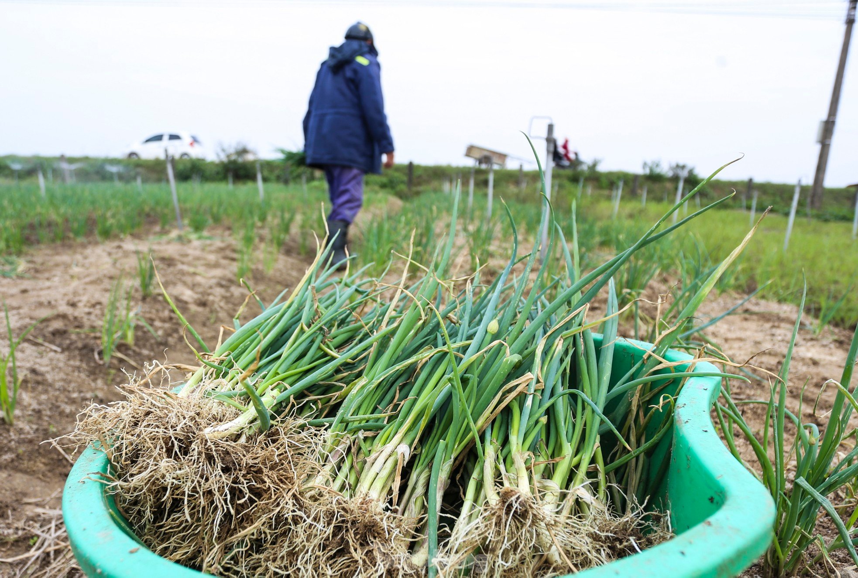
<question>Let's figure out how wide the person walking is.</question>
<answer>About 0.58 metres</answer>
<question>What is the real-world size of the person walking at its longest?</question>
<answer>About 1.66 metres</answer>
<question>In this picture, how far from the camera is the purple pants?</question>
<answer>About 4.07 metres</answer>
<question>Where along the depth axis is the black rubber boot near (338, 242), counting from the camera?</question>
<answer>About 4.05 metres</answer>
